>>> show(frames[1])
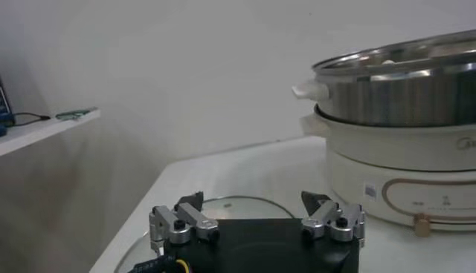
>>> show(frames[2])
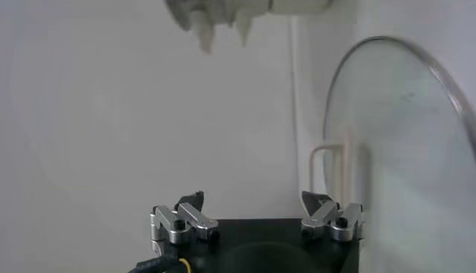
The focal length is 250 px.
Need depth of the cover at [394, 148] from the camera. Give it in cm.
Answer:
Close to 22.4 centimeters.
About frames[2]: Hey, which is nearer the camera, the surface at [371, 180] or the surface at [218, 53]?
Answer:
The surface at [371, 180] sits closer.
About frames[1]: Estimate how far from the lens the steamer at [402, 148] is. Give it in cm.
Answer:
28.8 centimeters from the camera.
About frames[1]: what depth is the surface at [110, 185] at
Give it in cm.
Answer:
Depth: 80.1 centimeters.
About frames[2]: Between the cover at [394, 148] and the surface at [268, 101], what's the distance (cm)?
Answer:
The distance is about 45.9 centimeters.
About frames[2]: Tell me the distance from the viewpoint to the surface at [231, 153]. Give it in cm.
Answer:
Roughly 69.4 centimeters.
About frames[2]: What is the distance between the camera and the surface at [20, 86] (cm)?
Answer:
Roughly 66.4 centimeters from the viewpoint.
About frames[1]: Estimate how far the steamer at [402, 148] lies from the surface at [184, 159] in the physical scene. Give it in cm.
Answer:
My estimate is 59.8 centimeters.
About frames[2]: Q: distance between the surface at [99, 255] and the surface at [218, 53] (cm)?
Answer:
My estimate is 71.6 centimeters.
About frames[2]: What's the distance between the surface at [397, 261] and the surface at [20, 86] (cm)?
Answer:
Straight line: 90.8 centimeters.
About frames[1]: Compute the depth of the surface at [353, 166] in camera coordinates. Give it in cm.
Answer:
Roughly 35.0 centimeters from the viewpoint.
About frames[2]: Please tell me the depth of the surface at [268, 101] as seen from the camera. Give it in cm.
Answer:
66.4 centimeters from the camera.
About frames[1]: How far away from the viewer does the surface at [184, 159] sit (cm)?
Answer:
About 75.9 centimeters.
